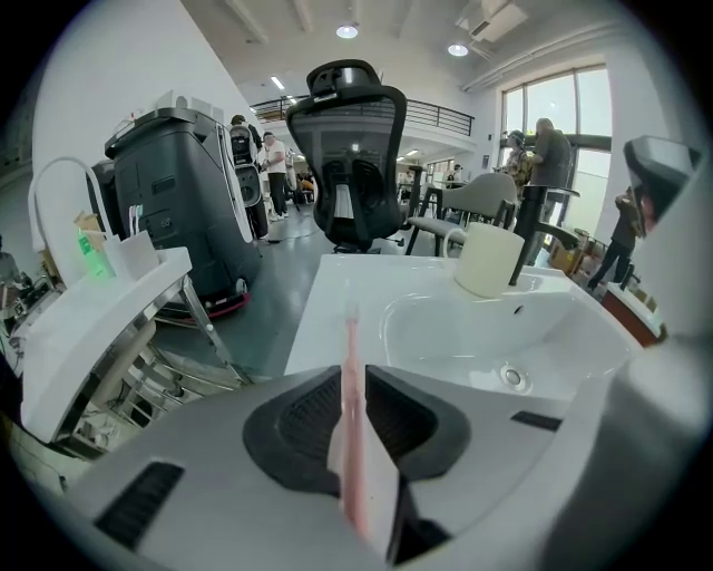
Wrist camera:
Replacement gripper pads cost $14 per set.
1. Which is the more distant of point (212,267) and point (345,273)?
point (212,267)
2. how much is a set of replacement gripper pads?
A set of replacement gripper pads costs $14.
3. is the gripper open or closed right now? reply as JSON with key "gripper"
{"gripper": "closed"}
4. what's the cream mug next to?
It's next to the sink basin, on the rim of the white counter.
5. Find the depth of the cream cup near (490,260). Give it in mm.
199
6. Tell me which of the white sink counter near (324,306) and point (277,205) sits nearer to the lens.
white sink counter near (324,306)
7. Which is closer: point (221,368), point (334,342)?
point (334,342)
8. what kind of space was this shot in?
It's a big indoor workspace with high ceilings, tall windows and an upper level with a railing.
